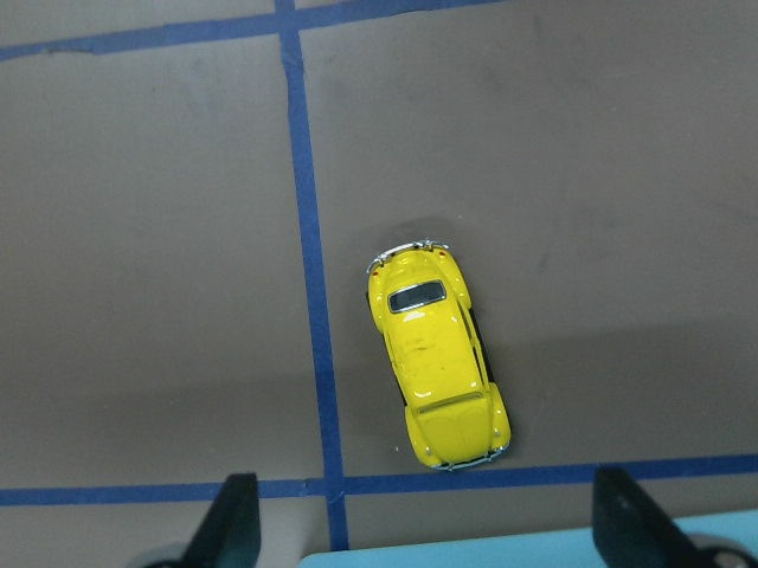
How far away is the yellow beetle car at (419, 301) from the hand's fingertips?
Straight-line range from the fingertips to the yellow beetle car at (419, 301): 10.2 centimeters.

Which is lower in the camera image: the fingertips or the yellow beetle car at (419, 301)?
The fingertips are lower in the camera image.

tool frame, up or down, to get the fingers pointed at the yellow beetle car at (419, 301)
To aim directly at the yellow beetle car at (419, 301), the end effector must shift, in its own frame, up.

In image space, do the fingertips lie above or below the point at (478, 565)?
The fingertips appear above the point at (478, 565) in the 2D image.

